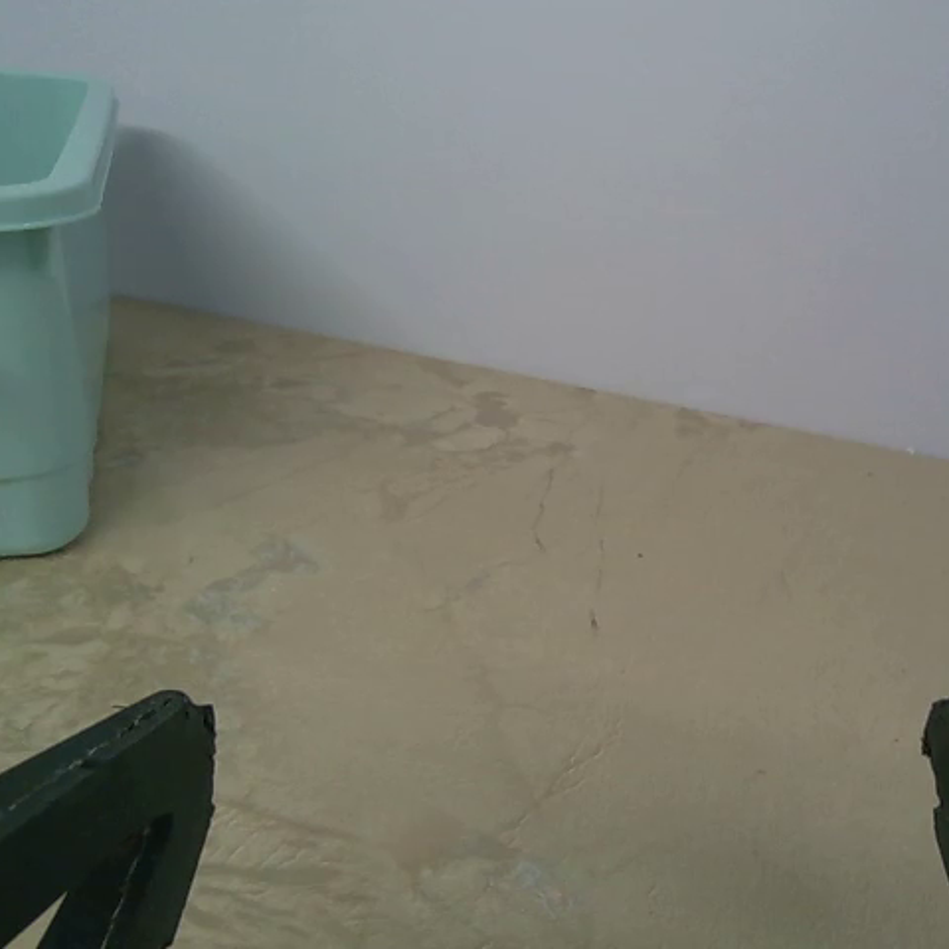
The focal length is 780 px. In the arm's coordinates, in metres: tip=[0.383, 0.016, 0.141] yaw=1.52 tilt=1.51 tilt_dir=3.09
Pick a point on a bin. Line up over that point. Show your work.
Bin: at (8, 317)
Going straight down, the gripper lands: below the image
Error right in the image ≈ -0.178 m
Error up in the image ≈ 0.166 m
Image right, in the arm's axes = (cos(yaw), sin(yaw)) = (cos(1.52), sin(1.52)) = (0.051, 0.999)
Image up, in the arm's axes = (-sin(yaw), cos(yaw)) = (-0.999, 0.051)
Move = error right × image right + error up × image up = -0.178 × (0.051, 0.999) + 0.166 × (-0.999, 0.051) = (-0.175, -0.169) m
New position = tip + move = (0.383, 0.016) + (-0.175, -0.169) = (0.208, -0.153) m
Length of the move = √((-0.175)² + (-0.169)²) = 0.243 m
Lined up to begin with (within 0.02 m)? 0.243 ≥ 0.02, so no
